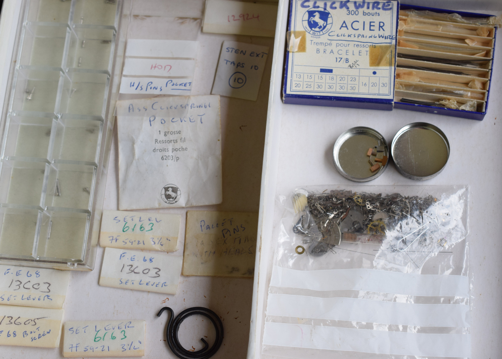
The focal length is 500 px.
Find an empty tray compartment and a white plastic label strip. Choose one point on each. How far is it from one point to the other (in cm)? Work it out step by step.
Empty tray compartment: pixel (64, 236), depth ≈ 30.3 cm
White plastic label strip: pixel (369, 310), depth ≈ 27.8 cm
Difference in the image plane ≈ 18.3 cm
Depth difference = 30.3 - 27.8 = 2.5 cm
Distance = sqrt(difference in the image plane^2 + depth difference^2) = sqrt(18.3^2 + 2.5^2) = 18.5 cm
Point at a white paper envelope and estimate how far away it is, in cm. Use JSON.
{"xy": [169, 152], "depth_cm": 32.0}
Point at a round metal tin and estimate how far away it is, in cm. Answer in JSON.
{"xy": [420, 151], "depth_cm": 30.0}
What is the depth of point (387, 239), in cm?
28.9
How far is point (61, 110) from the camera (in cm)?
31.8
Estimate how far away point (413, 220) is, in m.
0.291
